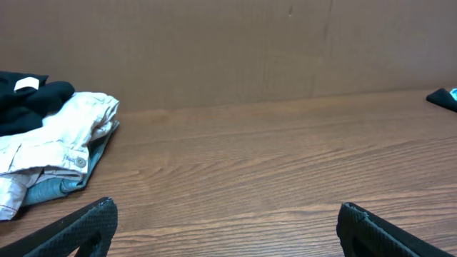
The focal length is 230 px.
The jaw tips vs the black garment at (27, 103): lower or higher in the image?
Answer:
lower
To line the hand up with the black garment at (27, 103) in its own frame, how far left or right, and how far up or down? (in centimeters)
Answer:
left 33.0 cm and down 5.6 cm
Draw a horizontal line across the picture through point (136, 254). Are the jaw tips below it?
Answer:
no
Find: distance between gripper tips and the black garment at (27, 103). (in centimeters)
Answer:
43.9 cm
